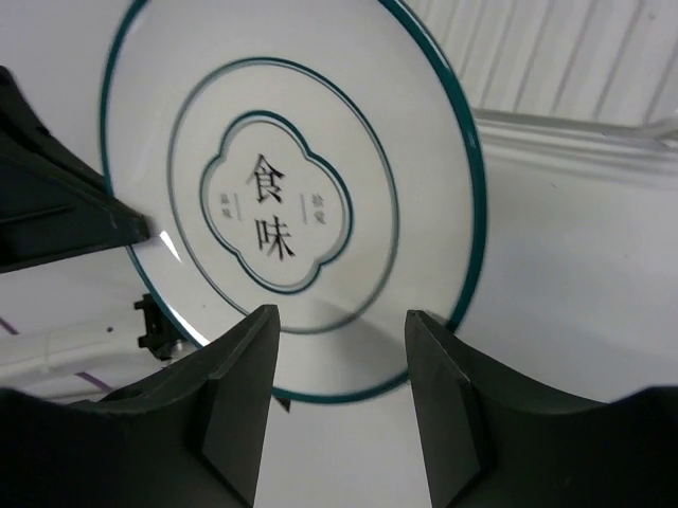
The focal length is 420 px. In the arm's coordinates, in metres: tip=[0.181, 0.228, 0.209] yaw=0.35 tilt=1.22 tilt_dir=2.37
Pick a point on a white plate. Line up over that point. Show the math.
White plate: pixel (292, 143)
Spot straight below the gripper: (359, 319)
Gap right in the picture ≈ -0.004 m
Gap up in the picture ≈ 0.062 m
Picture right, in the arm's axes = (cos(yaw), sin(yaw)) = (cos(0.35), sin(0.35)) = (0.939, 0.343)
Picture up, in the arm's axes = (-sin(yaw), cos(yaw)) = (-0.343, 0.939)
Move = gap right × picture right + gap up × picture up = -0.004 × (0.939, 0.343) + 0.062 × (-0.343, 0.939) = (-0.025, 0.057) m
Goal = tip + move = (0.181, 0.228) + (-0.025, 0.057) = (0.156, 0.285) m
Distance to move = √((-0.025)² + 0.057²) = 0.062 m
Lined up before the move (within 0.02 m)? 0.062 ≥ 0.02, so no
